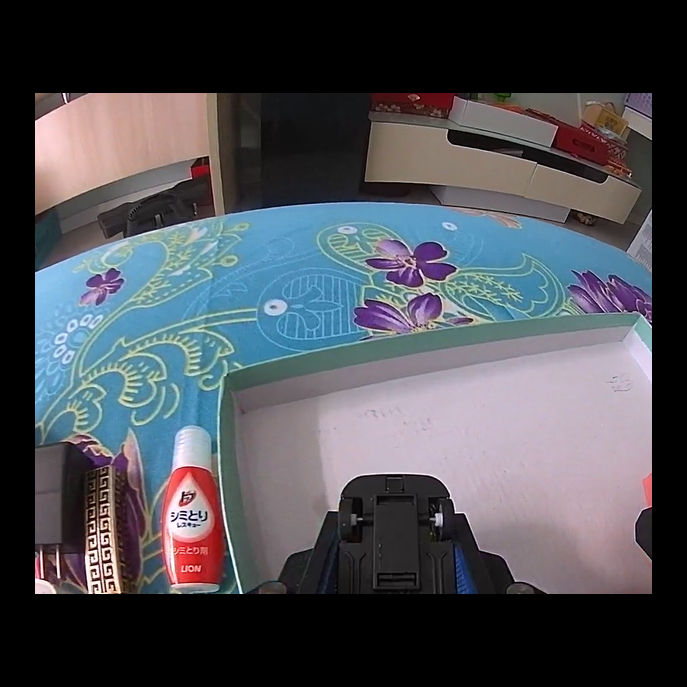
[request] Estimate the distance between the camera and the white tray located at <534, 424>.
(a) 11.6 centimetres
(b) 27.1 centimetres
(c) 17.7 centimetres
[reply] (c)
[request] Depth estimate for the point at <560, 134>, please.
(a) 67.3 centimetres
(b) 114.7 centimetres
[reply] (b)
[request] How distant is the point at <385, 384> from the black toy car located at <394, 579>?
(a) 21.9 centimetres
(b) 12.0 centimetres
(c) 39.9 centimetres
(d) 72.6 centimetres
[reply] (b)
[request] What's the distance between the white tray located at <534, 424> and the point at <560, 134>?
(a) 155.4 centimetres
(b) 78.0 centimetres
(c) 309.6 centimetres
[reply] (a)
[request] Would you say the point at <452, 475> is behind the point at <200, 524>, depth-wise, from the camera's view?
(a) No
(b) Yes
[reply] (b)
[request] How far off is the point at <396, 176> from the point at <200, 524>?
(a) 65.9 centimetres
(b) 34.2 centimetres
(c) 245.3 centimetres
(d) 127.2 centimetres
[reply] (d)
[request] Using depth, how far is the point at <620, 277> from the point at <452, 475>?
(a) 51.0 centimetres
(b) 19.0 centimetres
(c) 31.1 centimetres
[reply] (c)
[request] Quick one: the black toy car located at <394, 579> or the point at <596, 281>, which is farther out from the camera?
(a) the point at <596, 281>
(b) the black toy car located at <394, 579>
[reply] (a)
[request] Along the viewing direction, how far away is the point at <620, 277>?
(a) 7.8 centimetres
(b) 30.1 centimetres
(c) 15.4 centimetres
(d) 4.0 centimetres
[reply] (b)
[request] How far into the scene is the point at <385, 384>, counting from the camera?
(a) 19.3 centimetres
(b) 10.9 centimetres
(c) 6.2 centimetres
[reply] (a)
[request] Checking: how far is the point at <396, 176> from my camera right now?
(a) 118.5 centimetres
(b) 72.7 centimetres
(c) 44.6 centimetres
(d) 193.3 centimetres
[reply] (a)
